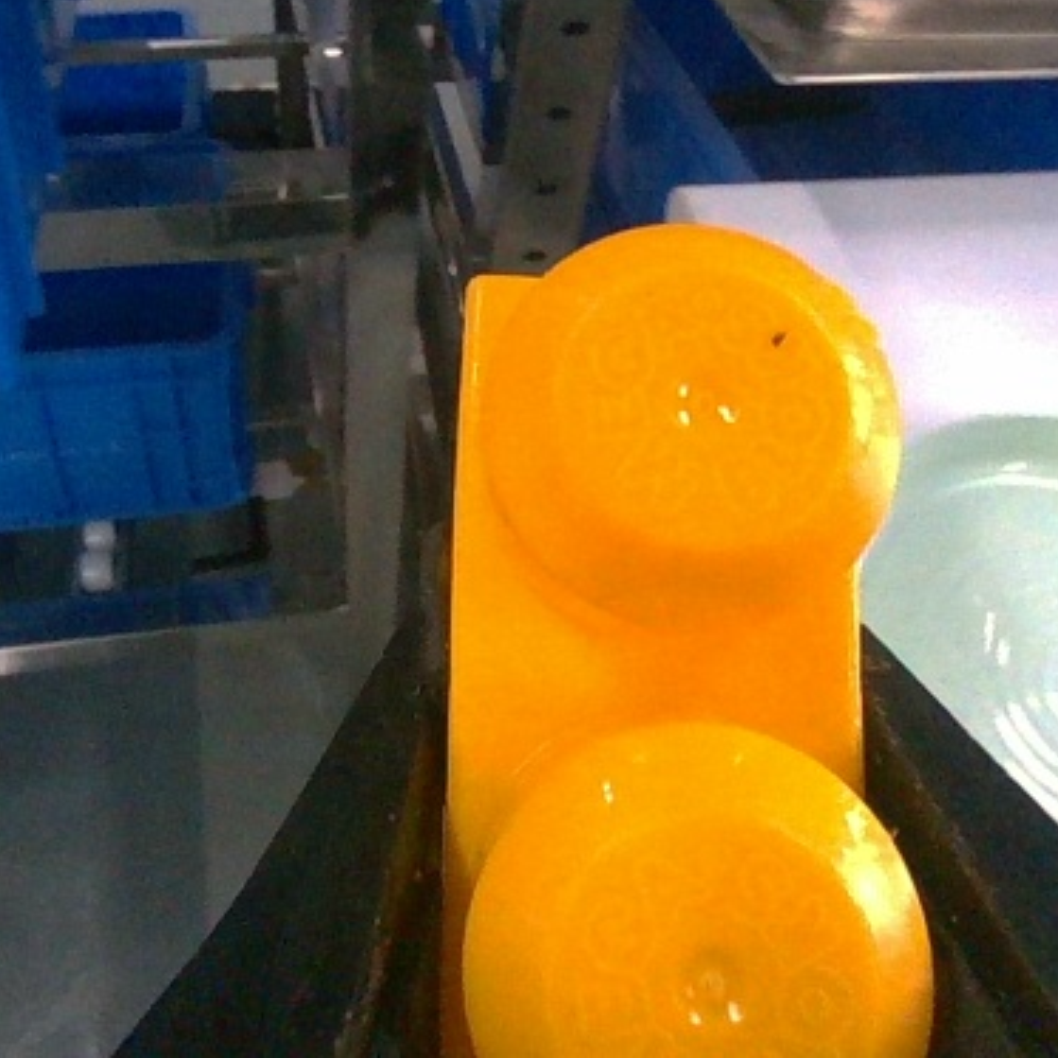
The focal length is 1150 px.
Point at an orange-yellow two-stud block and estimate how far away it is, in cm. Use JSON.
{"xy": [676, 880], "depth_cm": 6.5}
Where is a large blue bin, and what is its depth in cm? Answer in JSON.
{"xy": [120, 426], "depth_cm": 80.2}
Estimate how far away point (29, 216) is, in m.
0.433
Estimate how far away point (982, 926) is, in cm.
6.9
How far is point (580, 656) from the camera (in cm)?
7.9
